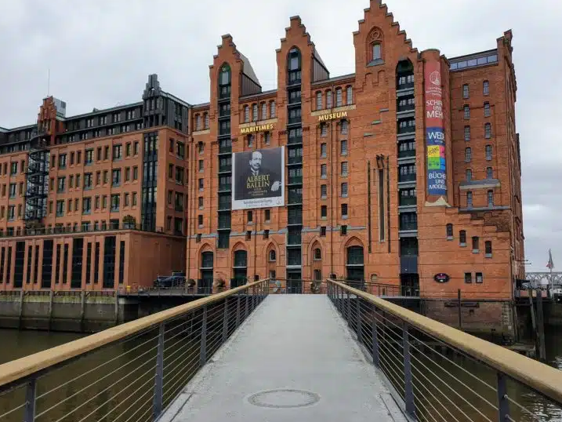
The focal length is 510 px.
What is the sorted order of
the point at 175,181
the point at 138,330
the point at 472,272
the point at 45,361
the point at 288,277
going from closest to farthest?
the point at 45,361 < the point at 138,330 < the point at 472,272 < the point at 288,277 < the point at 175,181

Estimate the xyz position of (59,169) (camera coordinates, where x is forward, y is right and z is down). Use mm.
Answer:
(68407, -29661, -5504)

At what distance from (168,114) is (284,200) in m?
21.4

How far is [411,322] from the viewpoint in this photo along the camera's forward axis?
5.58 metres

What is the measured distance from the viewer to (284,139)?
54973 millimetres

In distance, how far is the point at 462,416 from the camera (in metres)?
21.0

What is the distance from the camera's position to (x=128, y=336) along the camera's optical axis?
4.98 m

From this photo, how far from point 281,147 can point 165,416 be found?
49.7 meters

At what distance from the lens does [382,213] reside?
48.6 m

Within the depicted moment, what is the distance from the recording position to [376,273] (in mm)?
47766

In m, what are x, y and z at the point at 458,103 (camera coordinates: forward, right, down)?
(51.92, 18.00, -10.87)

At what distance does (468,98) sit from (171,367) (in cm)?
4026

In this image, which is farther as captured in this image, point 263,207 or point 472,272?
point 263,207

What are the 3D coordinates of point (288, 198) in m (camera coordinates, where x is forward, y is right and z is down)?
(54.22, 0.75, -1.37)

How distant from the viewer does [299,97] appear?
55.5 meters

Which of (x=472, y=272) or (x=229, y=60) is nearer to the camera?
(x=472, y=272)

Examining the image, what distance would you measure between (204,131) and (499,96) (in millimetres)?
31846

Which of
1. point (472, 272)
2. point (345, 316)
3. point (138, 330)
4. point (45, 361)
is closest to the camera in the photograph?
point (45, 361)

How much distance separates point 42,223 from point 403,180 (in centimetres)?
4746

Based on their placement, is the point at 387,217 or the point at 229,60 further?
the point at 229,60

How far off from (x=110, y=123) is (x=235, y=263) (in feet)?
90.6

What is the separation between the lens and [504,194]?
163ft

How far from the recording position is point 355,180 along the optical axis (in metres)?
50.5
